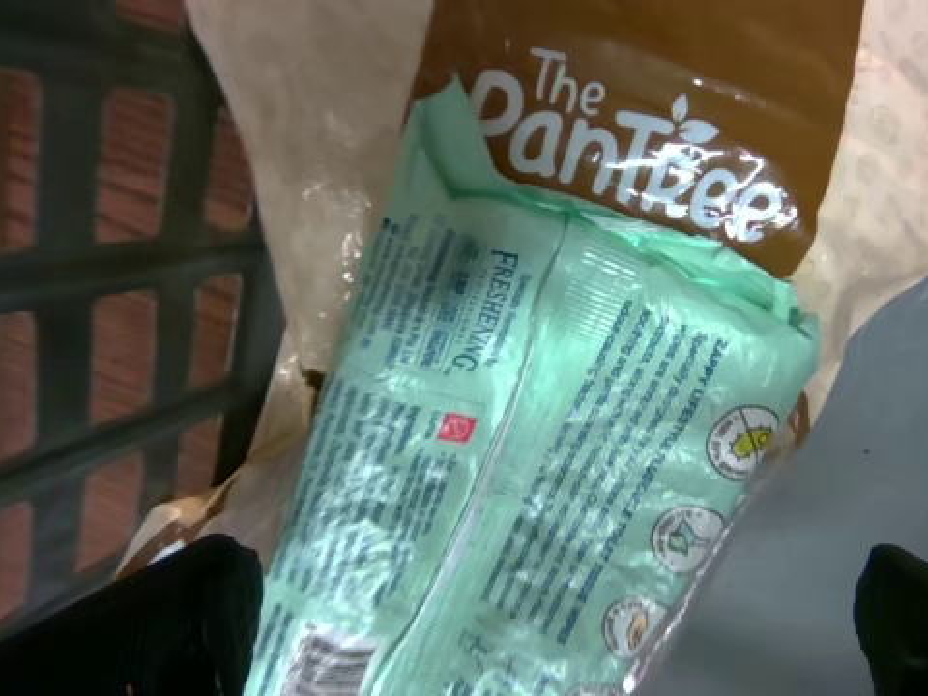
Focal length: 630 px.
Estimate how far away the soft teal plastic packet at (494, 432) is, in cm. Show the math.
True span ≈ 6.7 cm
Edges: (331, 382), (734, 507)
Span in the image = √((734 - 331)² + (507 - 382)²) = 422 px
Depth = focal length · true span / span in the image = 630 · 6.7 / 422 = 10.0 cm
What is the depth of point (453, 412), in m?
0.099
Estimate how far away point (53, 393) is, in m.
0.107
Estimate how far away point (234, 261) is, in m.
0.135
